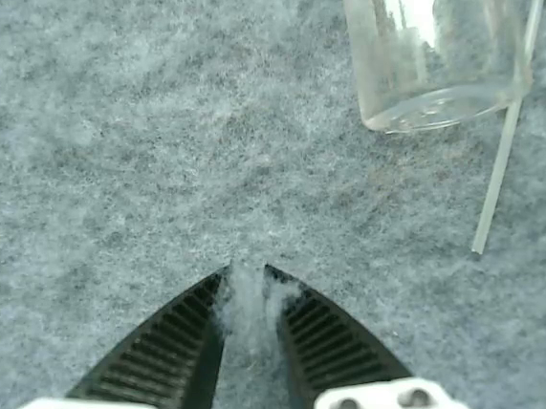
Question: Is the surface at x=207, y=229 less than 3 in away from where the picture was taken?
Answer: no

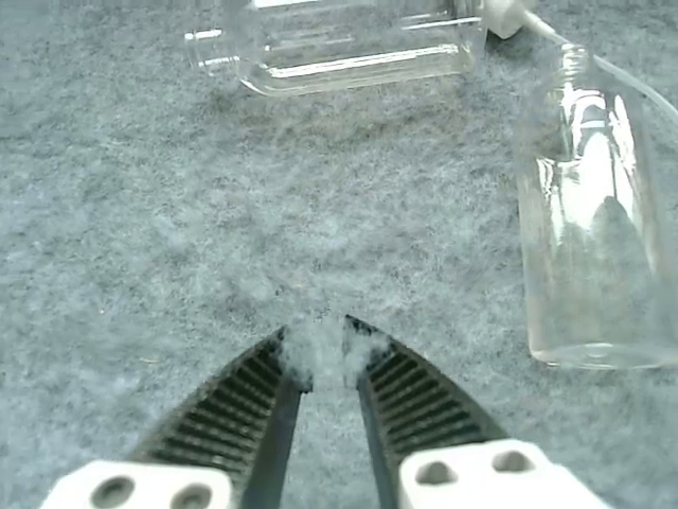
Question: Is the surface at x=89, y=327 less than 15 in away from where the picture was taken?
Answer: yes

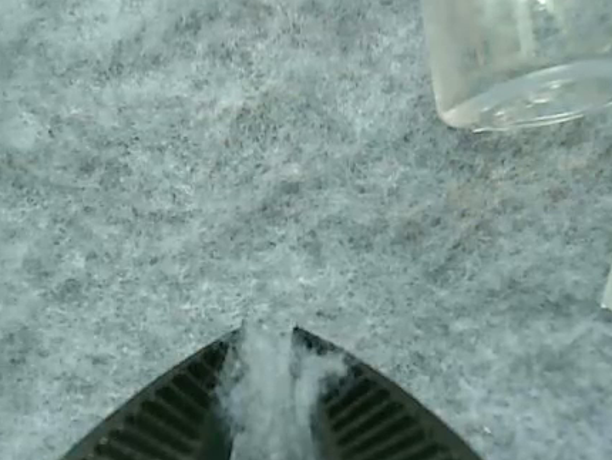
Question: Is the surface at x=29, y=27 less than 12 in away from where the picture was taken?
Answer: yes

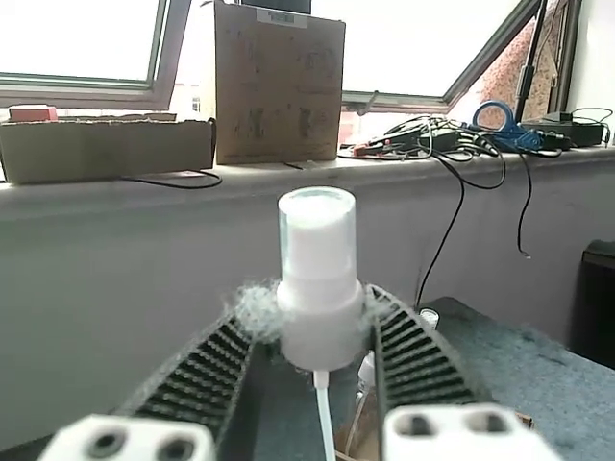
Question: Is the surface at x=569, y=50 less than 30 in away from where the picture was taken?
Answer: no

